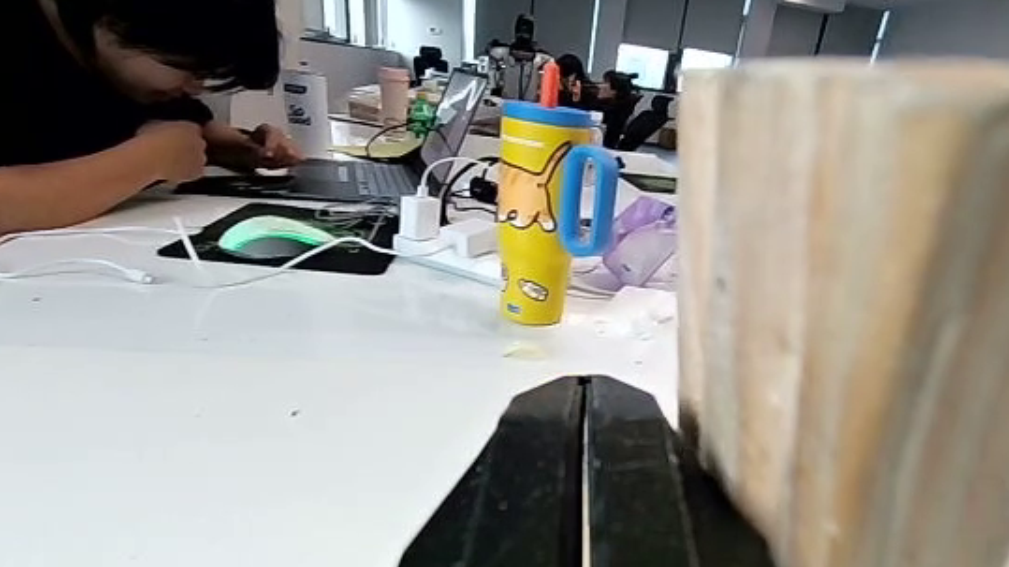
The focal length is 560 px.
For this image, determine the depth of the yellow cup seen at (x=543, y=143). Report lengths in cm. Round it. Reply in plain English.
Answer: The yellow cup seen at (x=543, y=143) sits 51cm from the camera.
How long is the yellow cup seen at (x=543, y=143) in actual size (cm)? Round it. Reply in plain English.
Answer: The estimate for the length of the yellow cup seen at (x=543, y=143) is 21cm.
